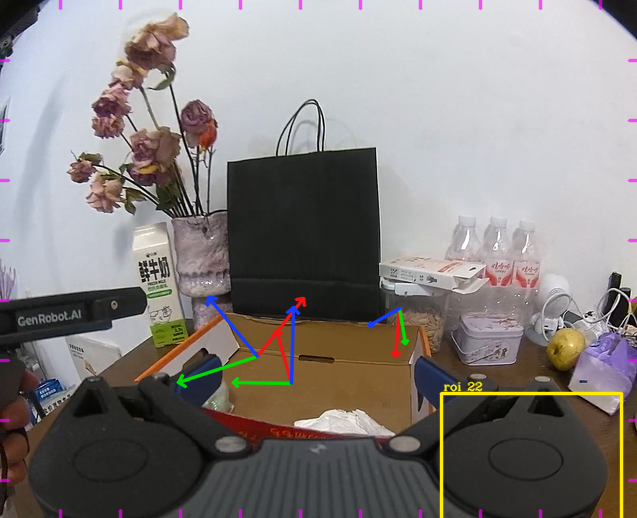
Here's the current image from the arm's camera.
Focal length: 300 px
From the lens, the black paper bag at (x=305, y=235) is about 44 centimetres away.
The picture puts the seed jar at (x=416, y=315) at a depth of 45 centimetres.
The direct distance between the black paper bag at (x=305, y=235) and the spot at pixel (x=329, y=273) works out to 7 centimetres.
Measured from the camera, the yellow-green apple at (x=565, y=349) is 33 centimetres away.
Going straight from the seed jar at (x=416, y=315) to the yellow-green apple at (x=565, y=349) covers 26 centimetres.
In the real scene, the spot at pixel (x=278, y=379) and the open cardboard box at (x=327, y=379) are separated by 7 centimetres, point to point.
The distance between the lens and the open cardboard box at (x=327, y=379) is 42 centimetres.
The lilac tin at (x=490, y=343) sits 39 centimetres from the camera.
